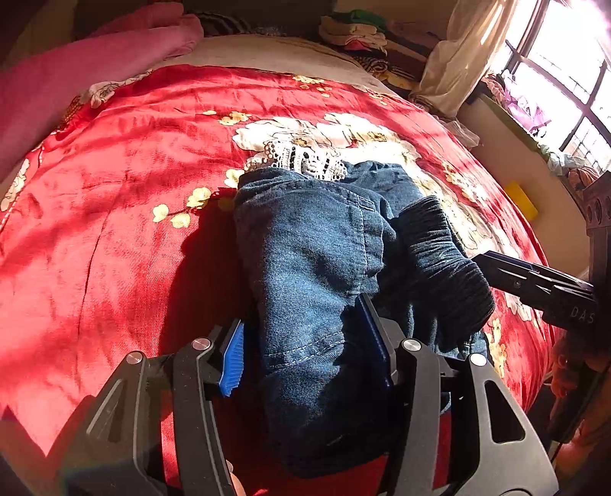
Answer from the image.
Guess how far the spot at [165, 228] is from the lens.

15.1 centimetres

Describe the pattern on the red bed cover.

It has a floral pattern with large cream flowers and smaller yellow ones.

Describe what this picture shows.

A folded blue denim garment lies on a bed with a red floral cover, with black gripper jaws in the foreground and a sunlit window at the right.

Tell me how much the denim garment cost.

The photo doesn't show what the denim garment cost, so I can't tell.

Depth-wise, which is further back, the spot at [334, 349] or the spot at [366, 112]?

The spot at [366, 112]

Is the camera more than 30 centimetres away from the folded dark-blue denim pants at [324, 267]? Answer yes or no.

No

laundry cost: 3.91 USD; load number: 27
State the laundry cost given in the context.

The laundry cost is 3.91 USD.

